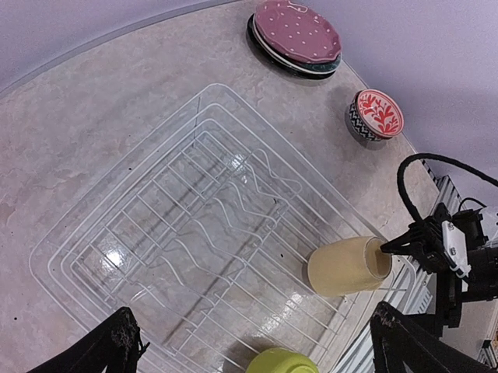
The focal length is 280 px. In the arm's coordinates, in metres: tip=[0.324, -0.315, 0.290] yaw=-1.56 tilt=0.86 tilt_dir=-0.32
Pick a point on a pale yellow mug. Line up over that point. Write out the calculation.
Pale yellow mug: pixel (350, 266)
Spot straight below the gripper: (180, 293)
Offset right in the image ≈ 0.190 m
Offset up in the image ≈ 0.028 m
Image right, in the arm's axes = (cos(yaw), sin(yaw)) = (cos(-1.56), sin(-1.56)) = (0.011, -1.000)
Image up, in the arm's axes = (-sin(yaw), cos(yaw)) = (1.000, 0.011)
Move = offset right × image right + offset up × image up = 0.190 × (0.011, -1.000) + 0.028 × (1.000, 0.011) = (0.030, -0.190) m
Goal = tip + move = (0.324, -0.315) + (0.030, -0.190) = (0.354, -0.505) m
Distance to move = √(0.030² + (-0.190)²) = 0.192 m
Lined up before the move (within 0.02 m)? 0.192 ≥ 0.02, so no
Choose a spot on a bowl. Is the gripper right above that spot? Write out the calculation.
Bowl: pixel (274, 360)
Spot straight below the gripper: (180, 293)
Offset right in the image ≈ 0.108 m
Offset up in the image ≈ -0.088 m
Image right, in the arm's axes = (cos(yaw), sin(yaw)) = (cos(-1.56), sin(-1.56)) = (0.011, -1.000)
Image up, in the arm's axes = (-sin(yaw), cos(yaw)) = (1.000, 0.011)
Move = offset right × image right + offset up × image up = 0.108 × (0.011, -1.000) + (-0.088) × (1.000, 0.011) = (-0.087, -0.109) m
Goal = tip + move = (0.324, -0.315) + (-0.087, -0.109) = (0.237, -0.424) m
Distance to move = √((-0.087)² + (-0.109)²) = 0.139 m
Lined up (within 0.02 m)? 0.139 ≥ 0.02, so no
